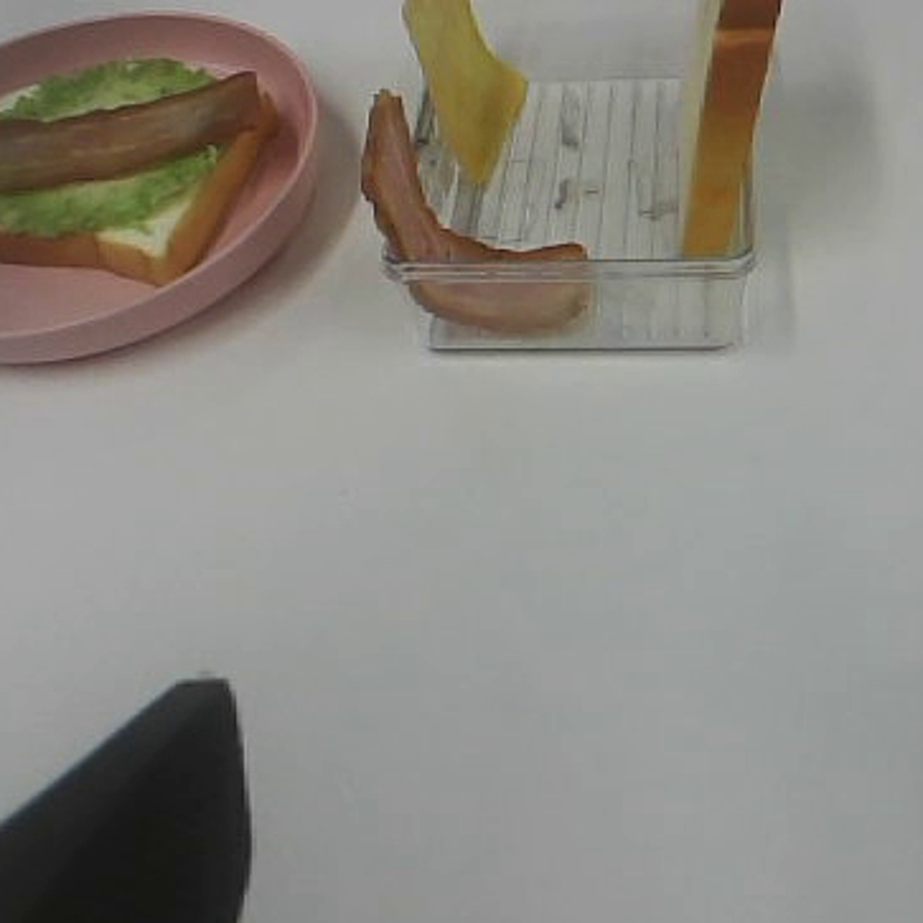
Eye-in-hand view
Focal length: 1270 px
Prompt: right of the claw: the bread slice at <161, 250>?
A) Yes B) No
Response: B)

